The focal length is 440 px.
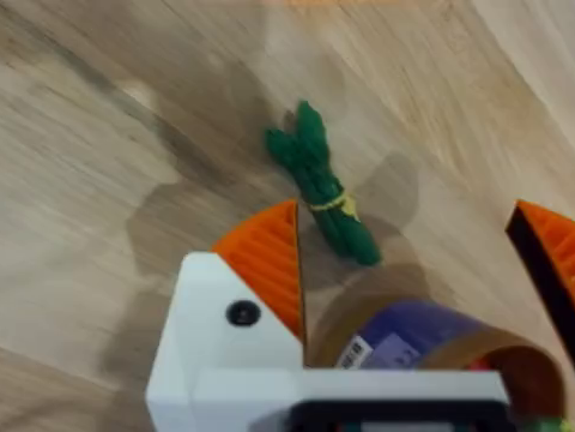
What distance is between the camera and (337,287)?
0.276 meters

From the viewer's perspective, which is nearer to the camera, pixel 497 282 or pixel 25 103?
pixel 25 103

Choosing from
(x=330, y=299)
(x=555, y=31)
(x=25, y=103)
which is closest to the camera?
(x=25, y=103)

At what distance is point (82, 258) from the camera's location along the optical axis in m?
0.217

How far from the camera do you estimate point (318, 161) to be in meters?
0.229

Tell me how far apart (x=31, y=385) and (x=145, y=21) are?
0.186m

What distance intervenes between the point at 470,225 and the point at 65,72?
27.4 centimetres

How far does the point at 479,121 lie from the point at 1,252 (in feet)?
0.989

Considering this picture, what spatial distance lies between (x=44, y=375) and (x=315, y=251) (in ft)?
0.511

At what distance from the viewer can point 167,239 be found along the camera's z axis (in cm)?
23.2

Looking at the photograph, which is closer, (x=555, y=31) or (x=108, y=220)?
(x=108, y=220)

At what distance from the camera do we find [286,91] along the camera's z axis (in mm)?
248

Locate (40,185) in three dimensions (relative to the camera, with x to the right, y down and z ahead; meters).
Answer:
(-0.114, -0.014, 0.206)

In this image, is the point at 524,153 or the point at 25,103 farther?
the point at 524,153

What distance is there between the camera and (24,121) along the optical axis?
0.655ft

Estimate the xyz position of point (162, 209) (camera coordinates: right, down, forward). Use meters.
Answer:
(-0.065, -0.003, 0.229)

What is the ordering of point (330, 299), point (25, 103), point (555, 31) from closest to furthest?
point (25, 103), point (330, 299), point (555, 31)

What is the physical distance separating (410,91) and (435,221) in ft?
0.298

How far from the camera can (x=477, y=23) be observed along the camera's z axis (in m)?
0.297

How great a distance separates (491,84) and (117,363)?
0.302m

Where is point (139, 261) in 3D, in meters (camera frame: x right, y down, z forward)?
(-0.077, 0.023, 0.228)

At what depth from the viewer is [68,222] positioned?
213mm

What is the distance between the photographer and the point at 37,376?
217 millimetres
